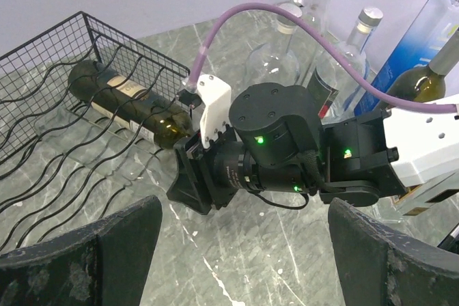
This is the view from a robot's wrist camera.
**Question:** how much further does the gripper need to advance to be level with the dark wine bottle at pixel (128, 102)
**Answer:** Roughly 0.285 m.

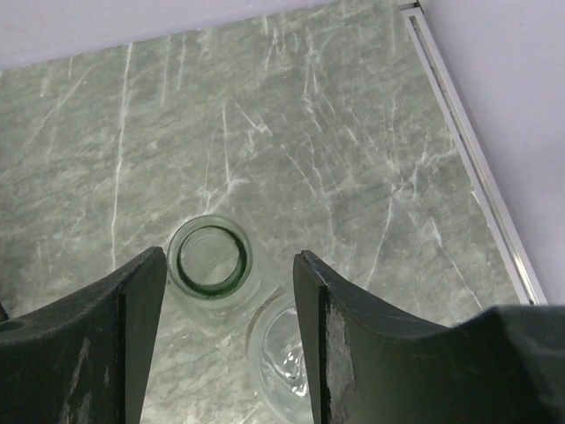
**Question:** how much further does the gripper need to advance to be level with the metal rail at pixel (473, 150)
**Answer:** Roughly 0.247 m.

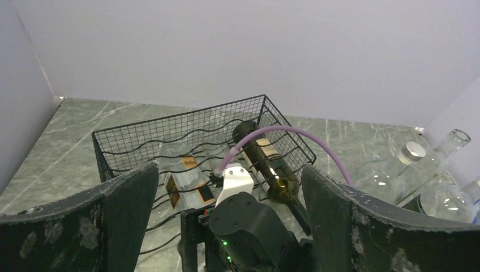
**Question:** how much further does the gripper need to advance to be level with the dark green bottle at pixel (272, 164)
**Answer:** Roughly 0.211 m.

